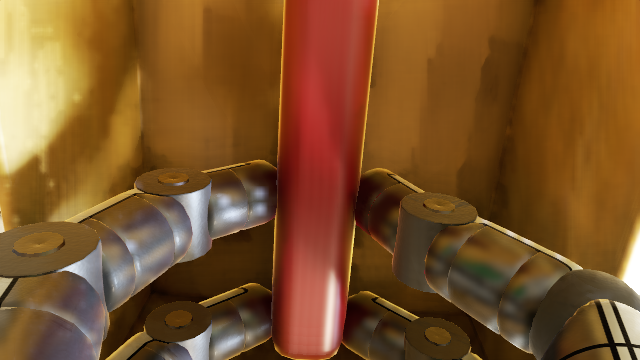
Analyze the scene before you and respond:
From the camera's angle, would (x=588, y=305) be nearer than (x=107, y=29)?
Yes

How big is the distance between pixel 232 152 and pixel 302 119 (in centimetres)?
5.6

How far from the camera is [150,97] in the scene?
0.151m

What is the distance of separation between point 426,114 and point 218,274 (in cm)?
8.9

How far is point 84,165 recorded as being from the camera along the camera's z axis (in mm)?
119

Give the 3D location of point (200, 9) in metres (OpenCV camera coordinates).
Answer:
(-0.034, -0.049, 0.142)

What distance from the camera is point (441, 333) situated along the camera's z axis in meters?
0.123

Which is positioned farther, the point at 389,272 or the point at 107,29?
the point at 389,272

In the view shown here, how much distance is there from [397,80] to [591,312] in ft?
0.306

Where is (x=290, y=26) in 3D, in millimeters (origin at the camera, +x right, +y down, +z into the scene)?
(-6, -32, 103)

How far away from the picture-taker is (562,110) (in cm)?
12.1

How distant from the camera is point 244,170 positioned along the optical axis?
11.8 cm

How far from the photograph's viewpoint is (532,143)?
13.6 cm

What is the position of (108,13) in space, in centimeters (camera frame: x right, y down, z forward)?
(-5.4, -4.2, 12.6)

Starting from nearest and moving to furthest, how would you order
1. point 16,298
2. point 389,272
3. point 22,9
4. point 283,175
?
1. point 16,298
2. point 22,9
3. point 283,175
4. point 389,272

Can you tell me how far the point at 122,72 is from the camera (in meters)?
0.137

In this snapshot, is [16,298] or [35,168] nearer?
[16,298]

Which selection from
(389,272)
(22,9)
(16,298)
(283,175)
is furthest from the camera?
(389,272)

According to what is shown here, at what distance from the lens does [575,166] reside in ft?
0.371

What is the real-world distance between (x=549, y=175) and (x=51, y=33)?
0.388 ft

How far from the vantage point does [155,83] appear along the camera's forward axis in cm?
15.0

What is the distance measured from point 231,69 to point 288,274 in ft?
0.212

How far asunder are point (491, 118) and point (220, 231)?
9.0cm
